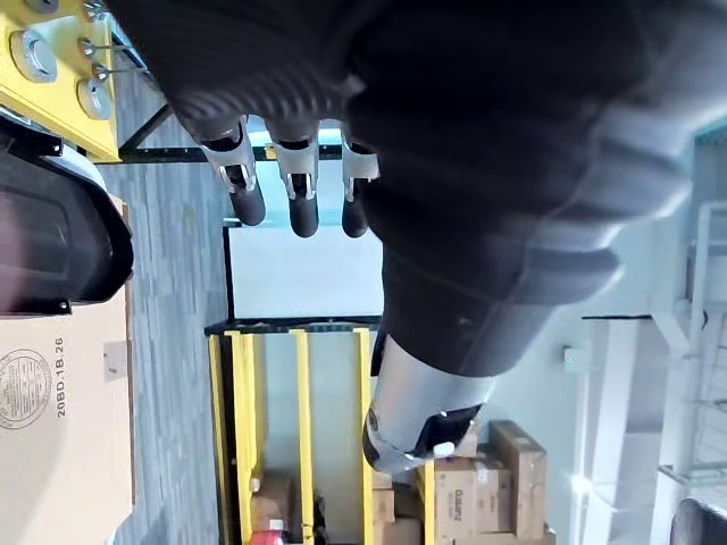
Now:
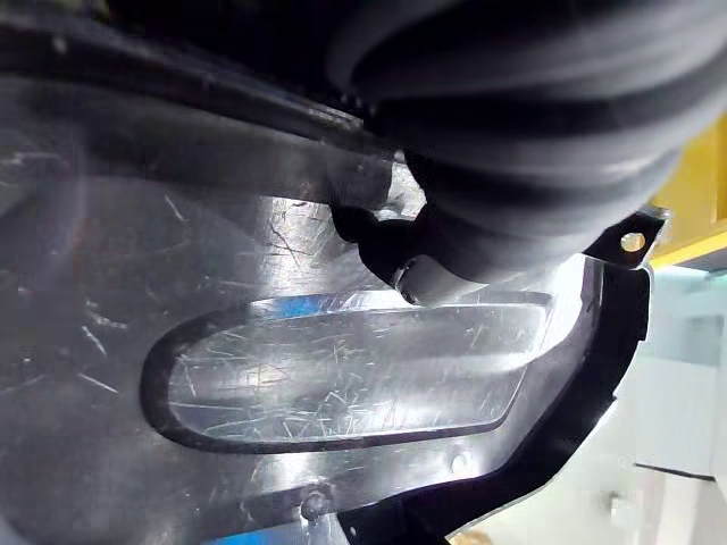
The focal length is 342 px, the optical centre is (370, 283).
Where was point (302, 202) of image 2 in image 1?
out of view
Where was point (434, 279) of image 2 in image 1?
moved
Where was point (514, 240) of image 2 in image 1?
moved
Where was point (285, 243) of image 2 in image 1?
out of view
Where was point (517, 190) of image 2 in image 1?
on the gripper
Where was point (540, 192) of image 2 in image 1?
on the gripper
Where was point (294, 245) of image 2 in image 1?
out of view
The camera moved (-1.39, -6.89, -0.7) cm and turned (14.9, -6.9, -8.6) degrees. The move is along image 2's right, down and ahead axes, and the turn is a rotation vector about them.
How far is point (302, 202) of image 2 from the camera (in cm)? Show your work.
Same point in image 1: out of view, so can't triangulate
Depth ~ 11.2 cm
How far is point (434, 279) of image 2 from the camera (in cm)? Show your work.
Same point in image 1: it moved, so can't triangulate
Depth ~ 8.4 cm
